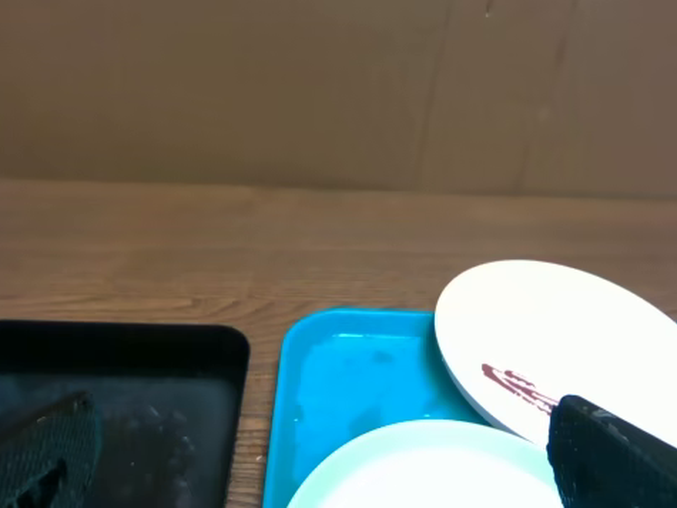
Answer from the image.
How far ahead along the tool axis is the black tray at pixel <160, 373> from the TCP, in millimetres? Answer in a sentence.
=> Along the tool axis, the black tray at pixel <160, 373> sits beyond the tool tip by 175 mm.
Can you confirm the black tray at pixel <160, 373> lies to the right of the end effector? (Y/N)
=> N
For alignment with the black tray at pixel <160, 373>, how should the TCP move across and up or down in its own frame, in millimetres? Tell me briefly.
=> It's 112 mm left and 140 mm down.
